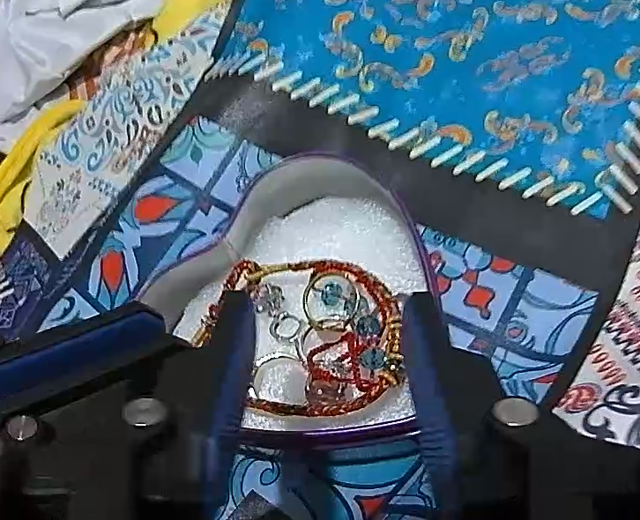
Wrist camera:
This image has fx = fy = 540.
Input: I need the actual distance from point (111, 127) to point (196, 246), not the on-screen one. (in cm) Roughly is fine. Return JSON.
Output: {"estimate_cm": 13}
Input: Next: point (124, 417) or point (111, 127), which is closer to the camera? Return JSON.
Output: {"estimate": "point (124, 417)"}
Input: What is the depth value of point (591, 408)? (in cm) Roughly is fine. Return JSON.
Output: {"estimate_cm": 13}
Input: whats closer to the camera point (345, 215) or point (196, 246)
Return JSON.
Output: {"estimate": "point (345, 215)"}
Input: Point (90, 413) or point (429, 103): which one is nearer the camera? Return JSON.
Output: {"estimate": "point (90, 413)"}
